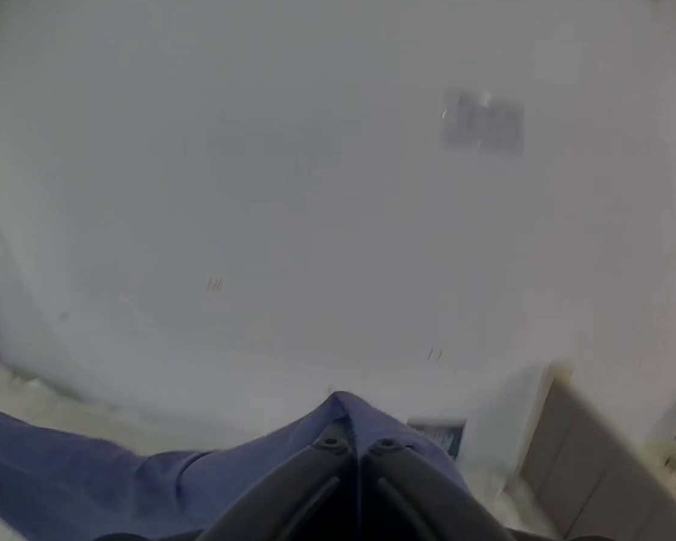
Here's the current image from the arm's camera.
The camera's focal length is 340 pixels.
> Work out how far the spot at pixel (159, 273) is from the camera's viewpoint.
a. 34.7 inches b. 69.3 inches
a
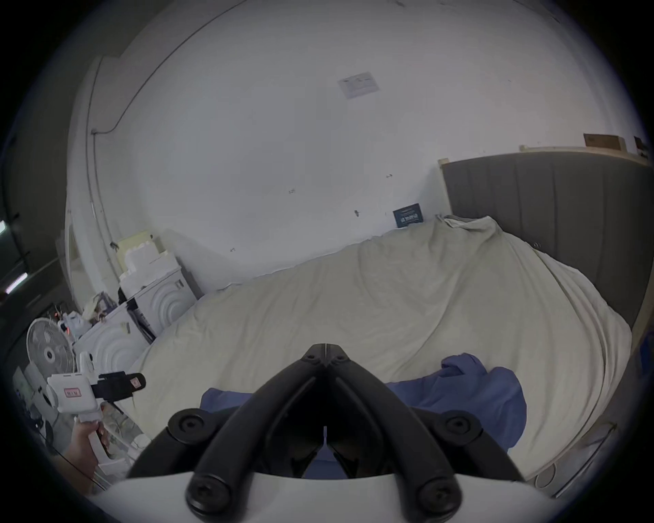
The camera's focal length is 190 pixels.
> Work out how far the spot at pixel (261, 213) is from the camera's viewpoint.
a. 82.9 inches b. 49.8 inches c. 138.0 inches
b
